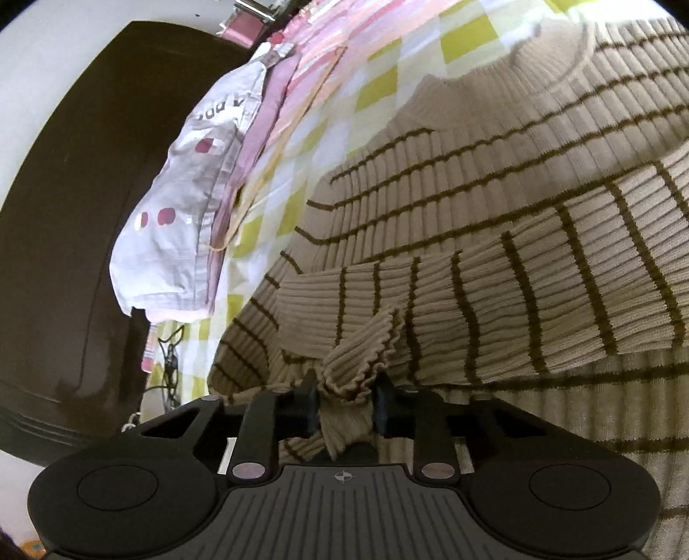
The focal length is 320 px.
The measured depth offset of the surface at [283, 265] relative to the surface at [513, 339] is 166 mm.
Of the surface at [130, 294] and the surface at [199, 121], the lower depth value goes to the surface at [130, 294].
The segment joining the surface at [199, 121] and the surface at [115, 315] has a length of 539 mm.
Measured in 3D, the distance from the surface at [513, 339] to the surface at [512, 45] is 216 mm.
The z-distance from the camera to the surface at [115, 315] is 704 mm.
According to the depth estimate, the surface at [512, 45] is 171 mm from the camera.
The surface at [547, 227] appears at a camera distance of 111 mm.
